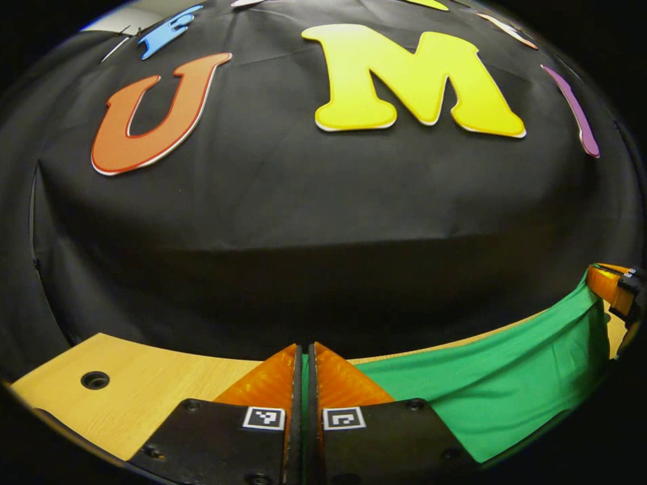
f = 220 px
Judging from the image, how far is the spot at [203, 348] from the spot at [137, 272]?
A) 83 millimeters B) 176 millimeters
B)
Distance of the spot at [203, 348] from the lens?
A) 403 millimeters B) 601 millimeters C) 271 millimeters D) 182 millimeters
C)
Has the spot at [206, 242] got more than 100 millimeters of space between it and the camera?
A) No B) Yes
B)
How far does the camera sit from the spot at [137, 272]?
A) 125 millimeters B) 245 millimeters C) 478 millimeters D) 64 millimeters
B)
